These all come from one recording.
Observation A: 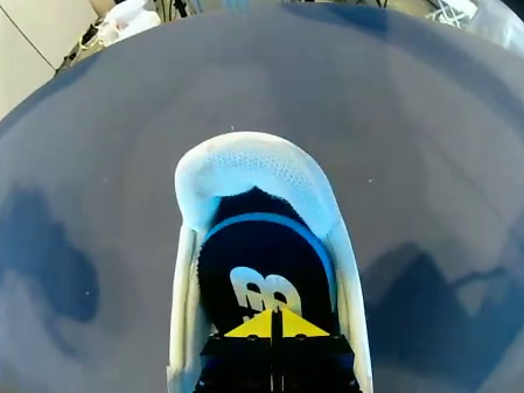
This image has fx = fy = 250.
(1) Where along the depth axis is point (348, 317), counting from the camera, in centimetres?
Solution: 8 centimetres
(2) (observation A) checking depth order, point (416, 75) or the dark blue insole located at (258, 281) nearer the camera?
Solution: the dark blue insole located at (258, 281)
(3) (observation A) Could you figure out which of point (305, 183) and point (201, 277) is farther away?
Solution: point (201, 277)
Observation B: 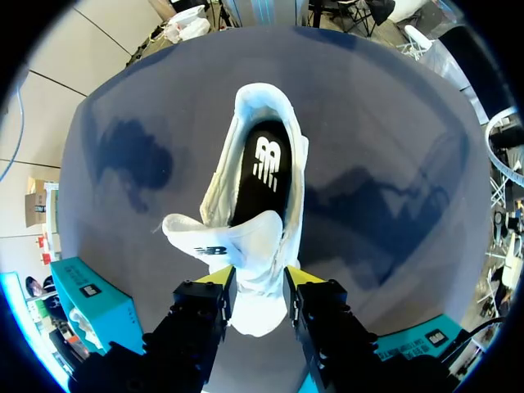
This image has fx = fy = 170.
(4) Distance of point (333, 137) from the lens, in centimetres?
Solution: 22 centimetres
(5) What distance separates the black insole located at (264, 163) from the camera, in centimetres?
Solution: 19 centimetres
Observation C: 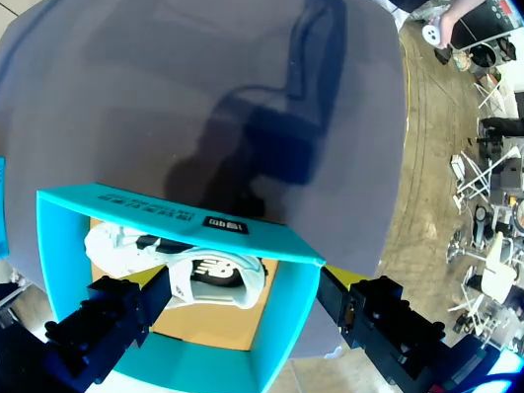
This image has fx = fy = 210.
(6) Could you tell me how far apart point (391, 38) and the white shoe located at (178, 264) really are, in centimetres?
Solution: 67 centimetres
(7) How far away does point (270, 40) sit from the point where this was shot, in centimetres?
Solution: 31 centimetres
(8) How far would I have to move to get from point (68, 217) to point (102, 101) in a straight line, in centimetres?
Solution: 22 centimetres
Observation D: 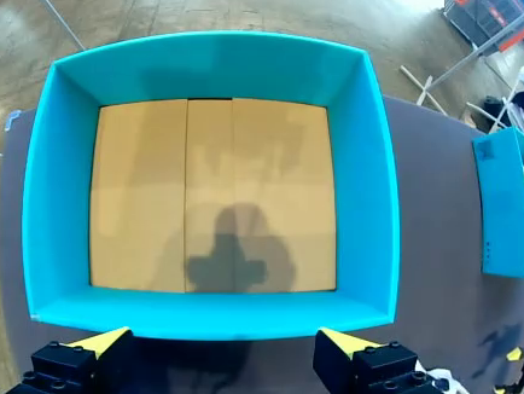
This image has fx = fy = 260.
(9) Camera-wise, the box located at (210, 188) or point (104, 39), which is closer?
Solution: the box located at (210, 188)
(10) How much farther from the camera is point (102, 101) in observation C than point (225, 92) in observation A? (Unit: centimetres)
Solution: 5 centimetres
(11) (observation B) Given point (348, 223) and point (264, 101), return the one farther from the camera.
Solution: point (348, 223)
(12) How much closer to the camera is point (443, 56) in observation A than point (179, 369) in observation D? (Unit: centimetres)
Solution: 8 centimetres
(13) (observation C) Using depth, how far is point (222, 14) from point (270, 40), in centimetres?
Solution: 12 centimetres
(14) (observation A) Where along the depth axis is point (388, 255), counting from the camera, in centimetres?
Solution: 16 centimetres
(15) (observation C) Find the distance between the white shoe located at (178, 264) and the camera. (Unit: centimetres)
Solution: 22 centimetres
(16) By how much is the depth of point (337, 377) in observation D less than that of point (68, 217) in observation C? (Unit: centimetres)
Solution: 15 centimetres
